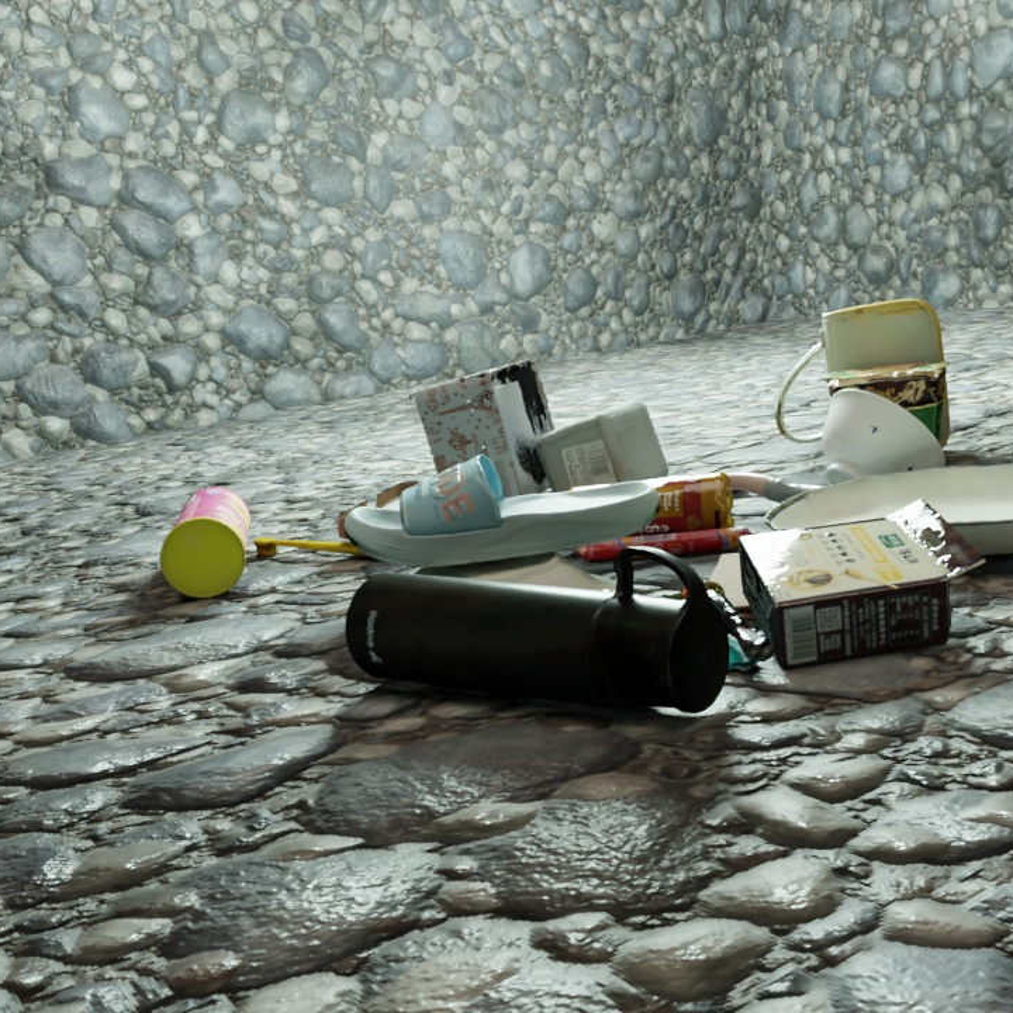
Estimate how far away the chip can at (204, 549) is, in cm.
121.7
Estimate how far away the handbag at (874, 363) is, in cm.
135.7
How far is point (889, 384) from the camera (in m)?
1.212
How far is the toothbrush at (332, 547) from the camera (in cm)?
123.2
